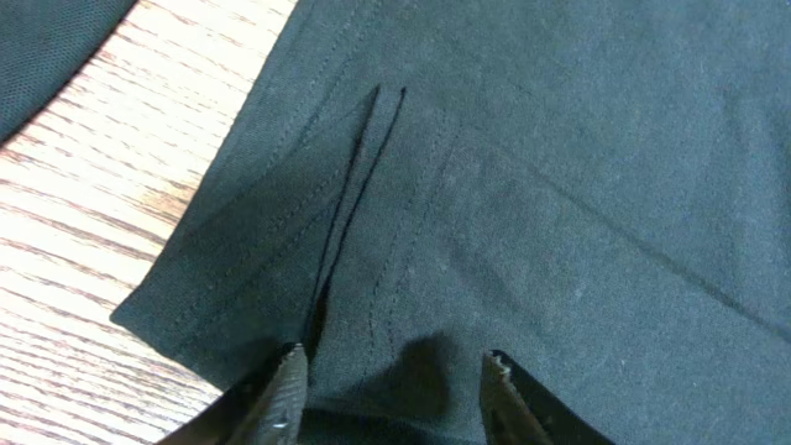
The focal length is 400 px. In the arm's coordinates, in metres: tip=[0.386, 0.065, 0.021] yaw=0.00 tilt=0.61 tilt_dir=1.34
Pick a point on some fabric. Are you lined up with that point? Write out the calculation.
Fabric: pixel (498, 178)
Going straight down, the gripper lands at: (381, 349)
Offset right in the picture ≈ 0.040 m
Offset up in the picture ≈ 0.055 m
Picture right, in the arm's axes = (cos(yaw), sin(yaw)) = (cos(0.00), sin(0.00)) = (1.000, 0.000)
Picture up, in the arm's axes = (-sin(yaw), cos(yaw)) = (0.000, 1.000)
Move = offset right × picture right + offset up × picture up = 0.040 × (1.000, 0.000) + 0.055 × (0.000, 1.000) = (0.040, 0.055) m
Goal = tip + move = (0.386, 0.065) + (0.040, 0.055) = (0.426, 0.120) m
Distance to move = √(0.040² + 0.055²) = 0.068 m
Lined up (within 0.02 m)? 0.068 ≥ 0.02, so no
